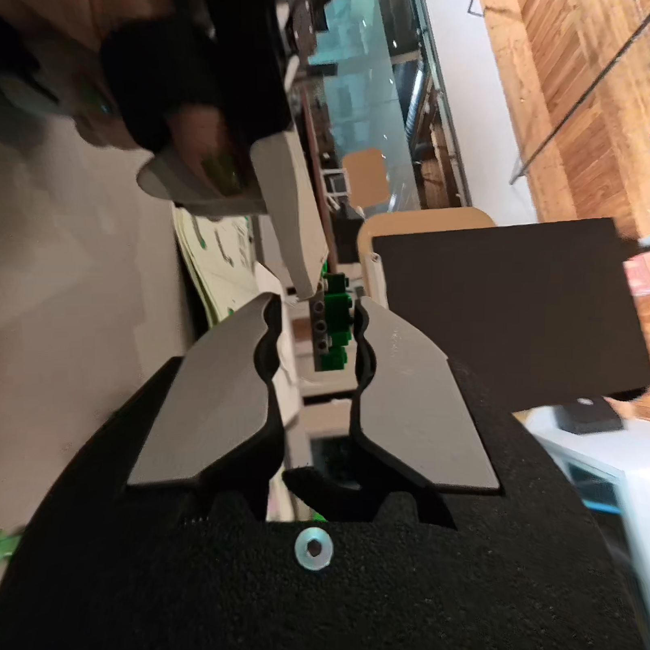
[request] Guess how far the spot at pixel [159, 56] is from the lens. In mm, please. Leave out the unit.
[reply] 91
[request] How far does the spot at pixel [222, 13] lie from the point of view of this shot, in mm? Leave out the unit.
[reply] 86
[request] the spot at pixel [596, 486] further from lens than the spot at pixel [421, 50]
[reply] No.
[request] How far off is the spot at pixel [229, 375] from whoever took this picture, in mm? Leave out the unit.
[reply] 86
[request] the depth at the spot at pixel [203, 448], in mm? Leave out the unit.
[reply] 67
